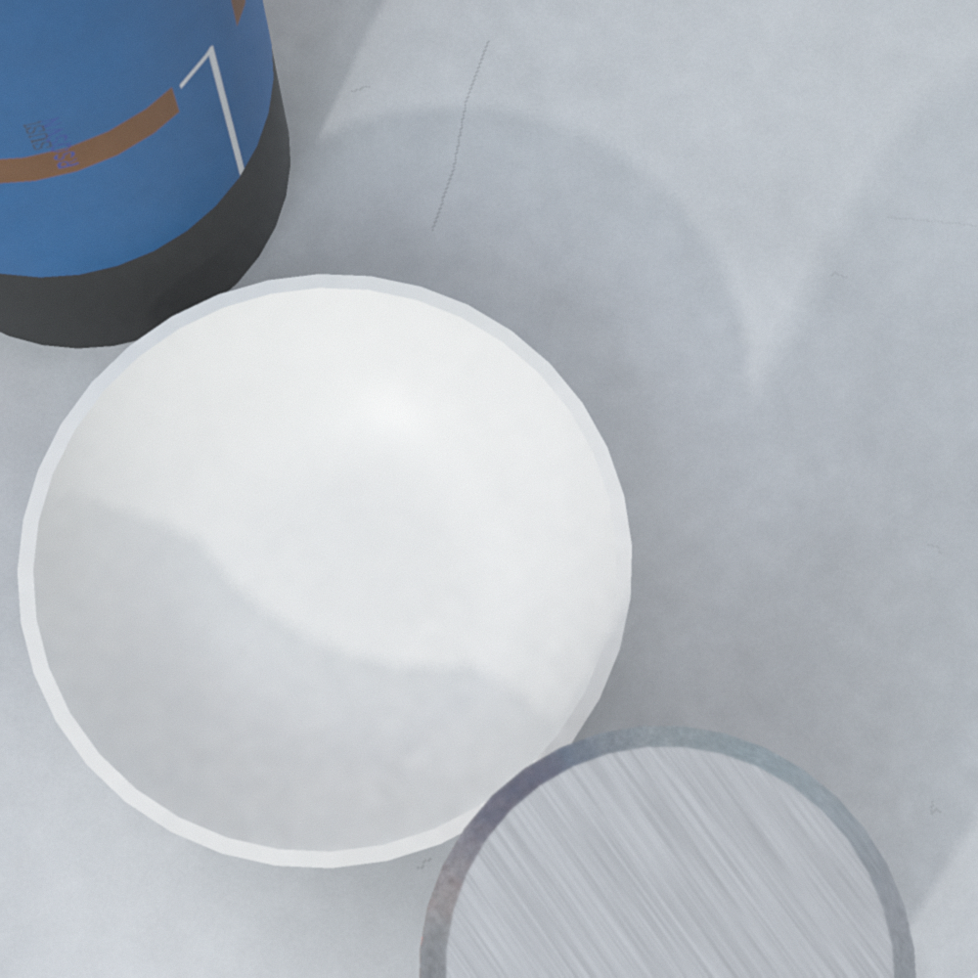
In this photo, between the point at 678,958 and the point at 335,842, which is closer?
the point at 678,958

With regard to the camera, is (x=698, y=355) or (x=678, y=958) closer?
(x=678, y=958)

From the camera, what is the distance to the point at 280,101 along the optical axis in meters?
0.45

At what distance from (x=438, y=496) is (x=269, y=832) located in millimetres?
82

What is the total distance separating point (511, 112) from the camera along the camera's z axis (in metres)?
0.48

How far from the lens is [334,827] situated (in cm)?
41.2

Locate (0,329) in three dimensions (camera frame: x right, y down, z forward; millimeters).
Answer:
(-105, -34, 460)

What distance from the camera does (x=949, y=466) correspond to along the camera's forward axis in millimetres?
453

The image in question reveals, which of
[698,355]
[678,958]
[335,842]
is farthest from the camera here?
[698,355]

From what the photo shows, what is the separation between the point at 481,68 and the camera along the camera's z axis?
1.578 ft

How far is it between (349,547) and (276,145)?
0.09 meters

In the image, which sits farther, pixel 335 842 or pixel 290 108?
pixel 290 108

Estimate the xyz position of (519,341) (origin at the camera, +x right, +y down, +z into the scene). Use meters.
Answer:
(0.006, -0.029, 0.425)

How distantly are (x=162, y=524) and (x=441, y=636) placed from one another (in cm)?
6.2

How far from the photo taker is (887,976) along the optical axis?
0.32 m

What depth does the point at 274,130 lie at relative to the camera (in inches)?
17.51

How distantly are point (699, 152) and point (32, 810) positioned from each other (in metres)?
0.20

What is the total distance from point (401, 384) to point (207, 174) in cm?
6.1

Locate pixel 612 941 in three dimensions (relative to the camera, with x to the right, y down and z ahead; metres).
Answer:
(0.018, 0.067, 0.317)

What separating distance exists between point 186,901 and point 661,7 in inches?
8.78

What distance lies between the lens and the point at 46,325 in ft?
1.47

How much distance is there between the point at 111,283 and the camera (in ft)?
1.41

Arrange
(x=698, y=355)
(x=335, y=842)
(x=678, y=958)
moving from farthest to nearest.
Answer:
(x=698, y=355), (x=335, y=842), (x=678, y=958)
